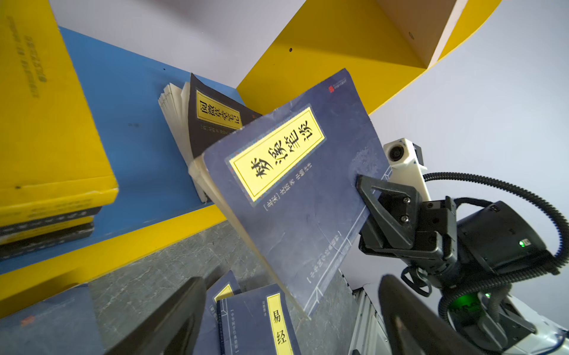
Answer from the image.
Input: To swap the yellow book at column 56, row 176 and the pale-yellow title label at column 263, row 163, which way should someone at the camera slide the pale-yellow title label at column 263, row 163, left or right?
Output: left
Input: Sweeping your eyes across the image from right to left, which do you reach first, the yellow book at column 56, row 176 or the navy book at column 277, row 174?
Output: the navy book
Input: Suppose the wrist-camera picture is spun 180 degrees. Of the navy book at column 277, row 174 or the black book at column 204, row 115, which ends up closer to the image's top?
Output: the navy book
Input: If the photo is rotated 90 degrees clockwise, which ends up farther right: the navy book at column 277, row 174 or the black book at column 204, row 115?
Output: the black book
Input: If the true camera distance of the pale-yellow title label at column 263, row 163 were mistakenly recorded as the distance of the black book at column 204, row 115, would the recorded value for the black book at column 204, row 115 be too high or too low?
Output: too low
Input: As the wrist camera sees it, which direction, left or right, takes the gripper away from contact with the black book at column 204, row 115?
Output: right
